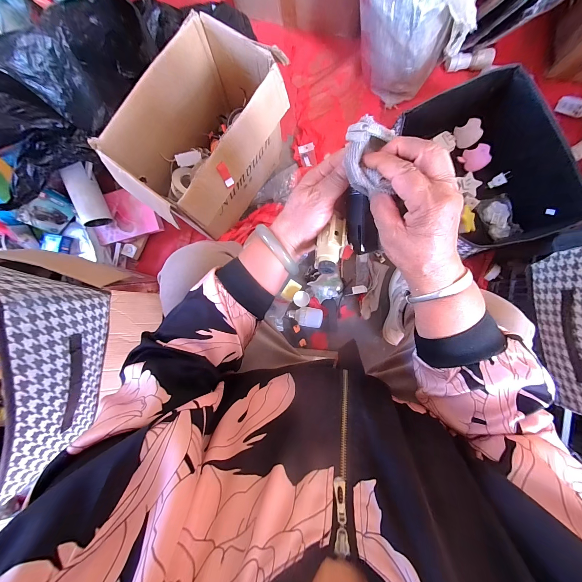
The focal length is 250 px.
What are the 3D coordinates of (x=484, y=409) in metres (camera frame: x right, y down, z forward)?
(0.189, 0.116, 0.246)

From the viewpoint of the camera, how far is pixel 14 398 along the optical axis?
30.3 cm

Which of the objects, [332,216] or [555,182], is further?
[555,182]

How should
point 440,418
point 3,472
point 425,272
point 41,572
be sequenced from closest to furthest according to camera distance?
point 41,572 → point 425,272 → point 440,418 → point 3,472

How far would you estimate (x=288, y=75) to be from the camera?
2.741ft

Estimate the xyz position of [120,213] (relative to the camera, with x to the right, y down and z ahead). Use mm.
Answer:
(-536, -243, 792)

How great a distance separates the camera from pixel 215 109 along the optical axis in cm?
70.8

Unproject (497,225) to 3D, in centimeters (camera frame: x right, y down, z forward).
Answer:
(61.5, -19.6, 75.3)

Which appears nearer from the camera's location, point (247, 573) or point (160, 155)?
point (247, 573)

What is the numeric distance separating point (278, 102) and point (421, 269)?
532 millimetres

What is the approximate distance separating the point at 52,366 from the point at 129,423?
26.1 centimetres

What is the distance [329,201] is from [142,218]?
0.734m

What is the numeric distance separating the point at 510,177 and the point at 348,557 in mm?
975

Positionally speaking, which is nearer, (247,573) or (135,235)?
(247,573)

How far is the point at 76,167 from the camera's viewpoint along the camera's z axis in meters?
0.700

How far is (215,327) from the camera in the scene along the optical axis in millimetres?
288

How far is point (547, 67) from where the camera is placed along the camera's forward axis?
31.27 inches

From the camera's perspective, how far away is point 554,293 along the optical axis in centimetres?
46.0

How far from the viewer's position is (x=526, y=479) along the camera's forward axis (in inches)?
7.71

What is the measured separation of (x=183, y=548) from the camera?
0.144 m

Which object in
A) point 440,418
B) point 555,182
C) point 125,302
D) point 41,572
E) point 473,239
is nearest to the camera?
point 41,572

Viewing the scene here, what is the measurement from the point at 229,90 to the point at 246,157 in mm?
288

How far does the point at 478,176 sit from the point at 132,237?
43.97 inches
